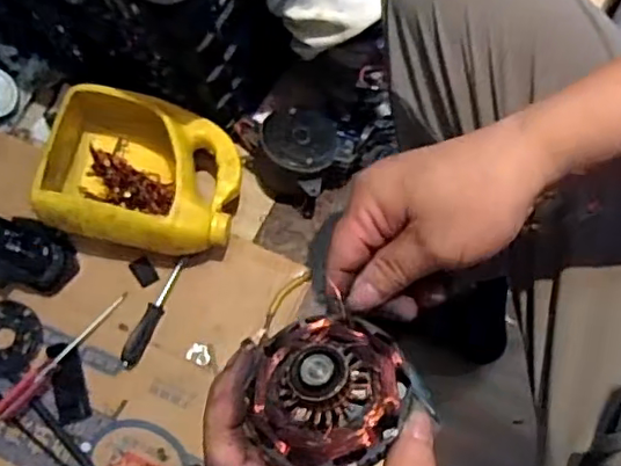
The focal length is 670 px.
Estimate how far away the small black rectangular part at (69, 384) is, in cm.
81.3
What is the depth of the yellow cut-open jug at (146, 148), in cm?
83.1
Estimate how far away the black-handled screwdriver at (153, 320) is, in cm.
83.1
